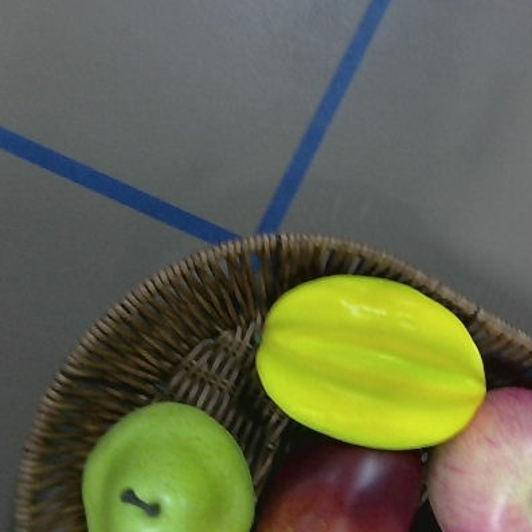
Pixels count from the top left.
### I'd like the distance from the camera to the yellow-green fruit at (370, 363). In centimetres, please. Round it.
24 cm

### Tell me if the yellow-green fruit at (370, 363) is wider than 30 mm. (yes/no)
yes

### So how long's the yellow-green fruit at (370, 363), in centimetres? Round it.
9 cm

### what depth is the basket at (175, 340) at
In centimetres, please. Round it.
28 cm

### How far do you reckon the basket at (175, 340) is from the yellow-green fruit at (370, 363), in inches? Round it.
4 in

